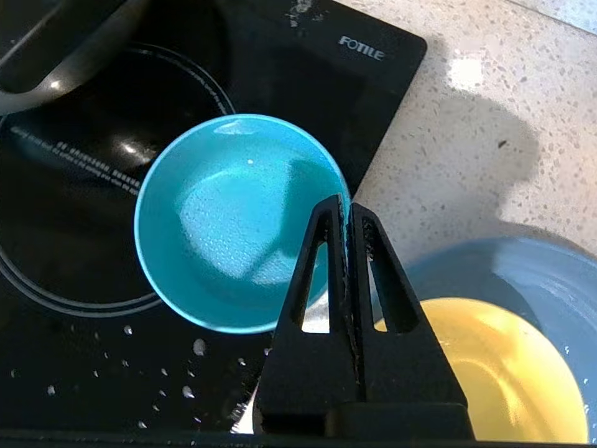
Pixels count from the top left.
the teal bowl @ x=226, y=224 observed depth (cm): 19.8
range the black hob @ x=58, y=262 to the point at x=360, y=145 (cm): 20.2
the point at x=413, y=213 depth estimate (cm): 23.6
